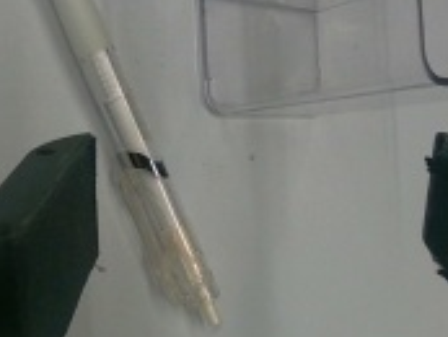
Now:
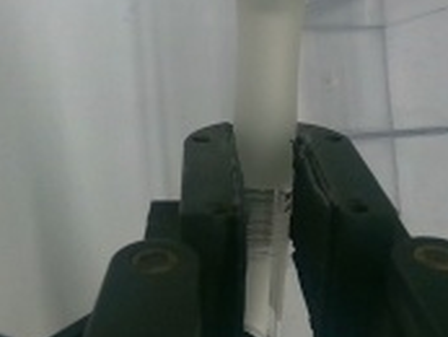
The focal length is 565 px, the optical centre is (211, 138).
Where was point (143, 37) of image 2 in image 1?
out of view
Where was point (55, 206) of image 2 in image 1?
out of view
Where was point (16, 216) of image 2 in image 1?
out of view
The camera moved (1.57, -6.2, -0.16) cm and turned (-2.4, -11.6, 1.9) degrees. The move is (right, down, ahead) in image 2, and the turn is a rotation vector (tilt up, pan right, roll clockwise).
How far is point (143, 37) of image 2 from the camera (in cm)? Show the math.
Match in image 1: out of view, so can't triangulate
Estimated depth ≈ 17.8 cm
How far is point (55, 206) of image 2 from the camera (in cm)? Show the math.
Match in image 1: out of view, so can't triangulate
Estimated depth ≈ 16.4 cm
